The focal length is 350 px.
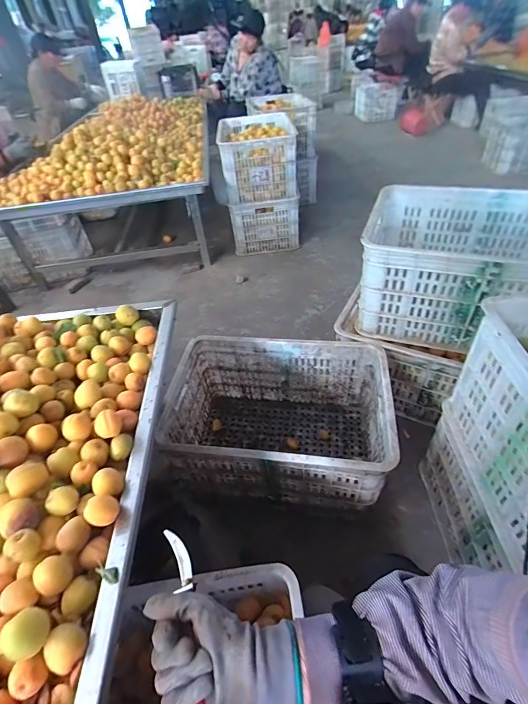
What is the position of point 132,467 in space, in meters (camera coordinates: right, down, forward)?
(-0.195, 0.172, 0.514)

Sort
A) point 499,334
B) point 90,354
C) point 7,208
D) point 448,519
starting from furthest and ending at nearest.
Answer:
point 7,208 > point 448,519 > point 90,354 > point 499,334

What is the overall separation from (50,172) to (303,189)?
1.419 meters

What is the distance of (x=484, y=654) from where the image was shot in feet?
0.883

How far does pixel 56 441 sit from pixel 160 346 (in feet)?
0.814

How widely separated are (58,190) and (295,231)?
1084 millimetres

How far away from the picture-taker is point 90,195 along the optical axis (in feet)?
4.742

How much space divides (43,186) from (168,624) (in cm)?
169.2

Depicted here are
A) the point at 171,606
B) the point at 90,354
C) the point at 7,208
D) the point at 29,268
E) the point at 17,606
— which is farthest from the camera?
the point at 29,268

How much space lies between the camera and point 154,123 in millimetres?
2266

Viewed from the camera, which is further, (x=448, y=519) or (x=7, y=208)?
(x=7, y=208)

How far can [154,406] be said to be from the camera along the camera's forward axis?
59.1cm

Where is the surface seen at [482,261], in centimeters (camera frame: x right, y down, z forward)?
(44.0, -18.3, 69.4)

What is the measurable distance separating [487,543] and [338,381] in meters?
0.499

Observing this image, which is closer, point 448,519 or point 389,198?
point 448,519

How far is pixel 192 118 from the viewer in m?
2.418

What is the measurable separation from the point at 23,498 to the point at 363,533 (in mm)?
724

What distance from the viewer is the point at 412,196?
967 millimetres

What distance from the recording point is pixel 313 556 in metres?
0.828

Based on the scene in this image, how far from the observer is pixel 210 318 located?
152.5 centimetres

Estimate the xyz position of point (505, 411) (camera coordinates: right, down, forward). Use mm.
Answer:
(384, 94, 550)

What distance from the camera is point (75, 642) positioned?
363mm
